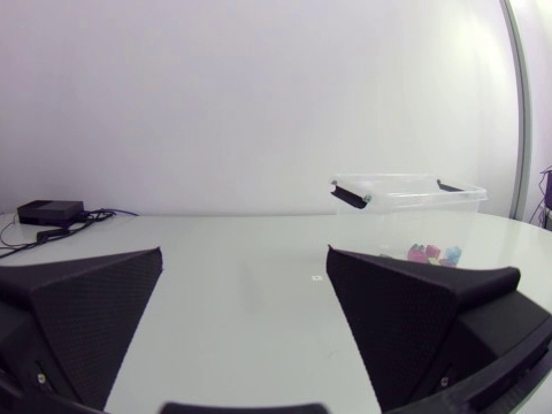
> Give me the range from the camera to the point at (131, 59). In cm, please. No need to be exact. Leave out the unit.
61
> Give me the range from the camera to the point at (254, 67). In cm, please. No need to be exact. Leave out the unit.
68
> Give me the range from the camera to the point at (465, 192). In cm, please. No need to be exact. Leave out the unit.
35
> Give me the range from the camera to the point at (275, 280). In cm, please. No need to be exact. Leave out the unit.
46
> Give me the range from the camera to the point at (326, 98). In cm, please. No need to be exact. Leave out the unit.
74
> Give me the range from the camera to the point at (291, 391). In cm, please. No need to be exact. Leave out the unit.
23
